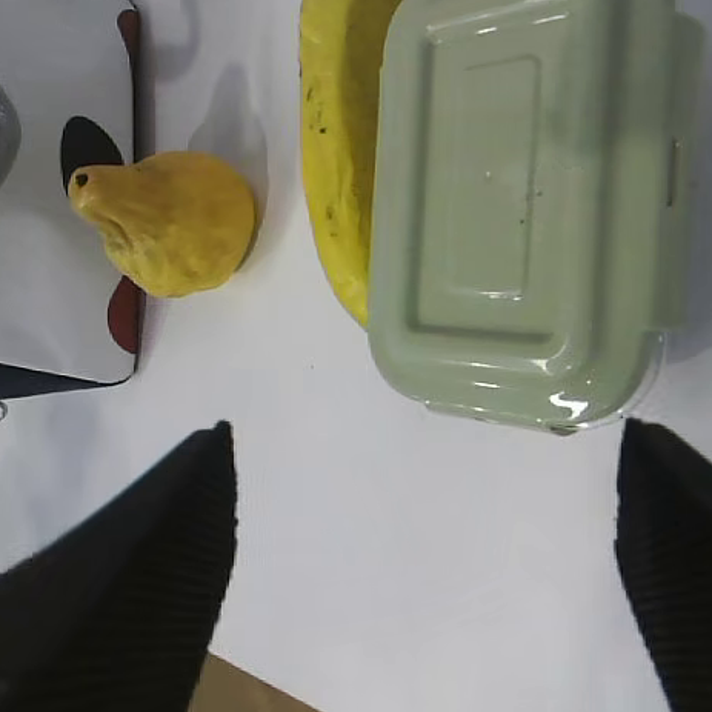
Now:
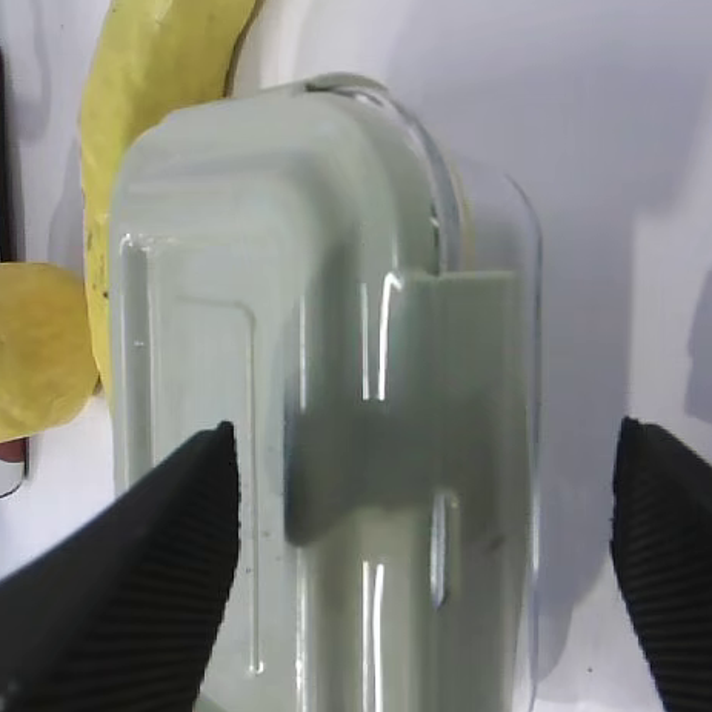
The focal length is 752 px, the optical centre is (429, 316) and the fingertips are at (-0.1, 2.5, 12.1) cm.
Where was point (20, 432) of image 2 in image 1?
[188, 284]
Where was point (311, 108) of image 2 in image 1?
out of view
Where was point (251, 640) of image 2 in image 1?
[521, 266]
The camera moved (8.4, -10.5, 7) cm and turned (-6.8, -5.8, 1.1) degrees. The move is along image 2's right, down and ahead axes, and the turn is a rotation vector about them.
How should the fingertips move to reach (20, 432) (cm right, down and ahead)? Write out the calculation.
In image 1: (188, 284)
Lens distortion: small
Corrected for the turn = (188, 284) rotated by (6.8, 5.8, -1.1) degrees = (266, 200)
Parallax in x = 266 - 20 = 246 px
Pixels from centre = 266 - 429 = -163 px
Depth = (focal length * move right - pixels from centre * move ahead) / parallax = (752 * 8.4 - (-163) * 7) / 246 = (6316.8 - (-1141)) / 246 = 7457.8 / 246 = 30.3 cm
Right of the camera ~ -16.3 cm
Down from the camera ~ 4.6 cm
Offset = (right, down, depth) - fingertips = (-16.3, 4.6, 30.3) - (-0.1, 2.5, 12.1) = (-16.2, 2.1, 18.2) cm
Is that point where the fingertips would close? no
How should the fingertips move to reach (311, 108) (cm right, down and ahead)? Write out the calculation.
In image 1: out of view, so can't triangulate
Depth by eye ~ 13.1 cm
Right of the camera = (x - centre x) * depth / focal length = (311 - 429) * 13.1 / 752 = -2.1 cm
Down from the camera = (y - centre y) * depth / focal length = (108 - 316) * 13.1 / 752 = -3.6 cm
Offset = (right, down, depth) - fingertips = (-2.1, -3.6, 13.1) - (-0.1, 2.5, 12.1) = (-2.0, -6.1, 1.0) cm
Is that point where the fingertips would close? no
